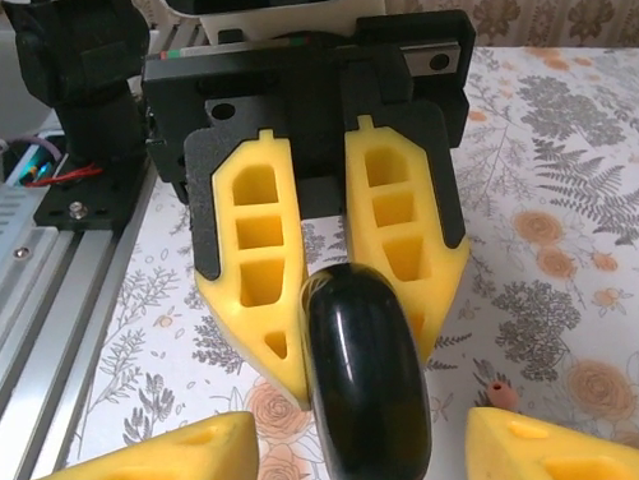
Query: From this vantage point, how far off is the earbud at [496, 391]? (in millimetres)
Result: 276 millimeters
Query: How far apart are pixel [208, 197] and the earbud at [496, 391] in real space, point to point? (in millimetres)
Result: 223 millimeters
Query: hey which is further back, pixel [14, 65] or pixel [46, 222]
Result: Pixel [14, 65]
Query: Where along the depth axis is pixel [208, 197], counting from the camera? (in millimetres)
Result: 121 millimeters
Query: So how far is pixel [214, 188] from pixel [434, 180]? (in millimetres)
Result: 53 millimeters
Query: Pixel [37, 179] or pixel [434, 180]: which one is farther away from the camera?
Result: Pixel [37, 179]
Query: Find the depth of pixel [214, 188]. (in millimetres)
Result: 121 millimeters
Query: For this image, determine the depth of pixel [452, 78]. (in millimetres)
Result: 152 millimeters
